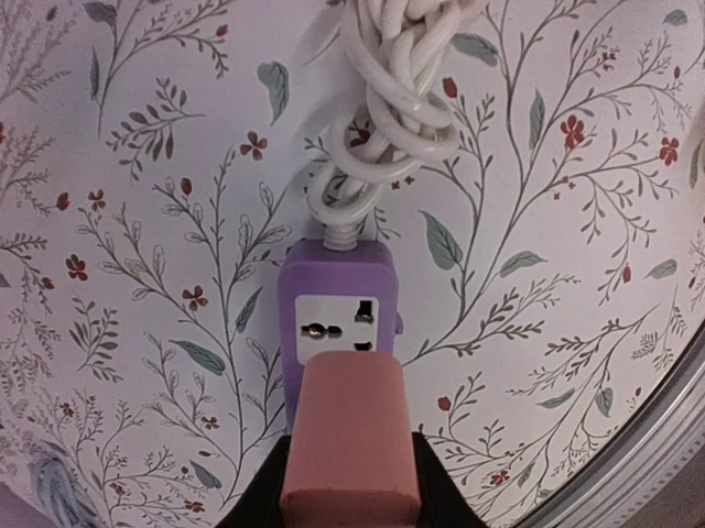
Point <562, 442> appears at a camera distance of 21.8 centimetres.
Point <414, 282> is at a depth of 18.0 centimetres.
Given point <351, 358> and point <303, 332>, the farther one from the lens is point <303, 332>.
